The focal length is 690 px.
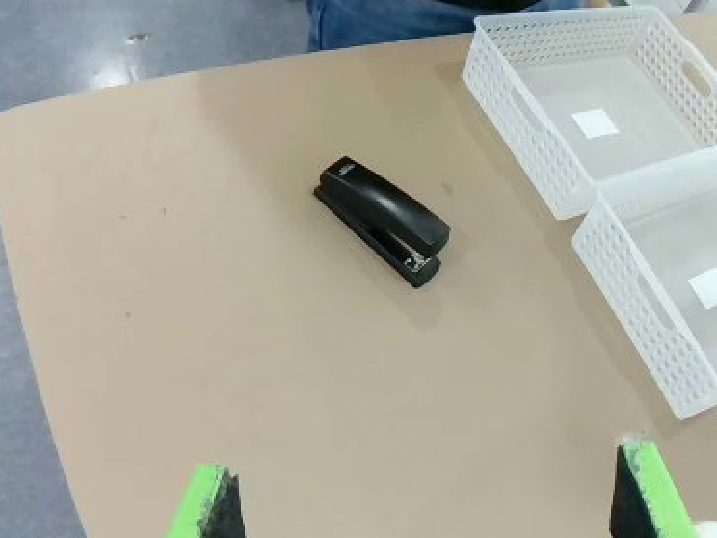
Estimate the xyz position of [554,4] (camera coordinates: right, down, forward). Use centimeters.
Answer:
(24.1, -33.0, 79.9)

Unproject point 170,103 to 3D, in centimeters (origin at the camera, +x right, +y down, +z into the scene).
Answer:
(-16.9, -14.8, 59.5)

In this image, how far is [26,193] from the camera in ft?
1.693

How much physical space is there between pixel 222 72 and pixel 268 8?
5.035 feet

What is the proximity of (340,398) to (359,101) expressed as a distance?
296 mm

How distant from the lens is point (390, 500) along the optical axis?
466 millimetres

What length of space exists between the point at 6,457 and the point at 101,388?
996 millimetres

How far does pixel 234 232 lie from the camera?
544 millimetres

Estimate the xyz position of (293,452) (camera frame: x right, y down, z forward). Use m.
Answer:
(-0.045, 0.126, 0.468)

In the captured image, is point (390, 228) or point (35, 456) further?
point (35, 456)

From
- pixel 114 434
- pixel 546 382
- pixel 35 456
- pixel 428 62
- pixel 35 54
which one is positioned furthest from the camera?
pixel 35 54

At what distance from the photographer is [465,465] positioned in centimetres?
49.2

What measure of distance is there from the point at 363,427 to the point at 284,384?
6.4cm

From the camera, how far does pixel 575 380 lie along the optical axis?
1.801ft

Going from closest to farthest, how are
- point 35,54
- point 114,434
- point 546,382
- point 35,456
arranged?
1. point 114,434
2. point 546,382
3. point 35,456
4. point 35,54

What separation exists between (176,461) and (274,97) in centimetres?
34.2

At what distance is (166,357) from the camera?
48.0 cm

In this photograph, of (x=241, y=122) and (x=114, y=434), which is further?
(x=241, y=122)

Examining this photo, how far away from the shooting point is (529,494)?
490 millimetres

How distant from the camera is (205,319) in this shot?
1.646ft

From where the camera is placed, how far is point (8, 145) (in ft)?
1.752

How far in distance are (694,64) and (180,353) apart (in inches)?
25.07

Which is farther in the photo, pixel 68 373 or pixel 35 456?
pixel 35 456
